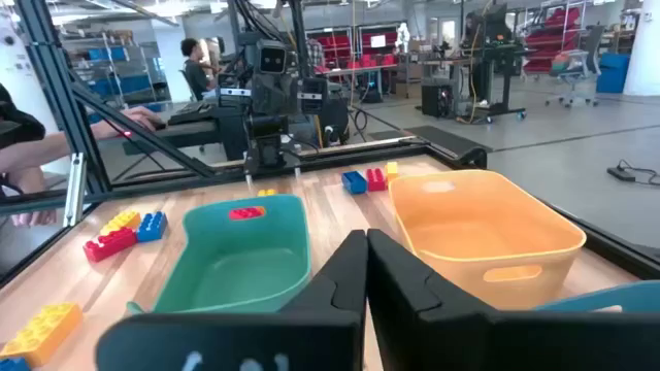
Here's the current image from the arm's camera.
The point at <170, 251> has a depth from the camera of 0.5 meters.
The distance separating the point at <170, 251> and the point at <620, 137> is roughly 4.3 meters.
The estimated distance from the point at <573, 221> to the point at <405, 336> is 0.5 meters.
